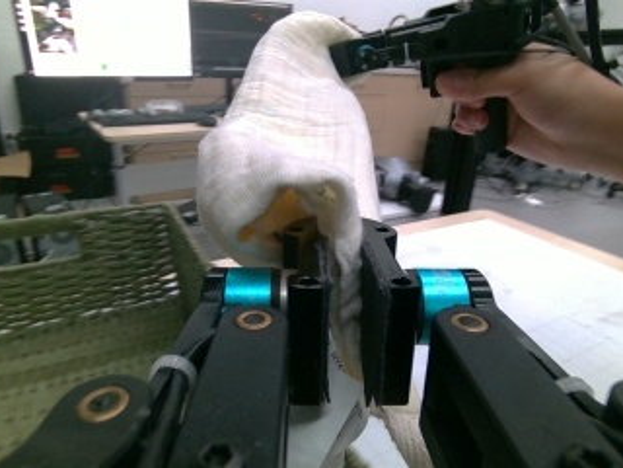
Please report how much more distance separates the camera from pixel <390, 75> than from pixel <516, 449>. About 317.1 cm.
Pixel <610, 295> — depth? About 55.5 cm.
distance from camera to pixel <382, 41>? About 29.8 cm.
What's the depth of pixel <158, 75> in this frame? About 166.9 cm.
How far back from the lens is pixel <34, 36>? About 143.7 cm.
